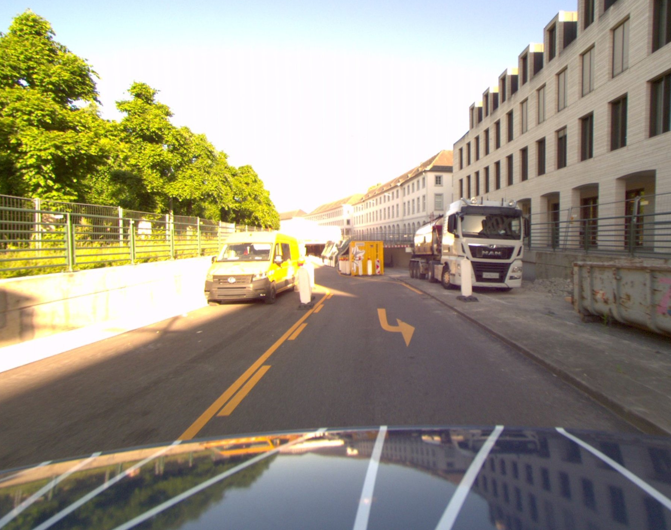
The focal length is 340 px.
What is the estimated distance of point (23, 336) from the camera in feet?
22.4

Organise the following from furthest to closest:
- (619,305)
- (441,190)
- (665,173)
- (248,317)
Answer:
1. (441,190)
2. (665,173)
3. (248,317)
4. (619,305)

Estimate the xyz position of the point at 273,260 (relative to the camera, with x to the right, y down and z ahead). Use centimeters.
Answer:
(-194, -16, 1198)

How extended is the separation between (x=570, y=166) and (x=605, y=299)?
17.7 m

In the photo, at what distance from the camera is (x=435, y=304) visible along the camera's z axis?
34.5 feet

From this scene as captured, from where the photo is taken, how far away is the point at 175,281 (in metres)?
11.6

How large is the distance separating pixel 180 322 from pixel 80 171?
10778 millimetres

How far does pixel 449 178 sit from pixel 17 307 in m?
53.8

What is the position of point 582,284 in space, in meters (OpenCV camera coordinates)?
(5.08, 0.40, 6.35)

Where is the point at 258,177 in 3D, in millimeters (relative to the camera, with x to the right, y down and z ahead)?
(-9017, -10873, 43885)

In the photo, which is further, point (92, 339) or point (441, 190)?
point (441, 190)

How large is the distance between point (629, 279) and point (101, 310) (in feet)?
34.9

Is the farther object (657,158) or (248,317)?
(657,158)

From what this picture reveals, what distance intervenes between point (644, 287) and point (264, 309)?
9.74 m

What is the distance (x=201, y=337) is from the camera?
781cm

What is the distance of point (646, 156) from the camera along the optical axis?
13.5 metres

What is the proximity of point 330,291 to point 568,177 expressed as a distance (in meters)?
16.4

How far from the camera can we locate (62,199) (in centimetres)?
1652

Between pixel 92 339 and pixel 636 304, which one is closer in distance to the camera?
pixel 636 304

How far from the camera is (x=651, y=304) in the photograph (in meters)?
4.61

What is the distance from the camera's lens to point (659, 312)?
14.6 ft

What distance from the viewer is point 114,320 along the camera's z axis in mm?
8988

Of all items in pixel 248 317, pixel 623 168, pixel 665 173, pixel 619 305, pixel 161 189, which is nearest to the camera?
pixel 619 305
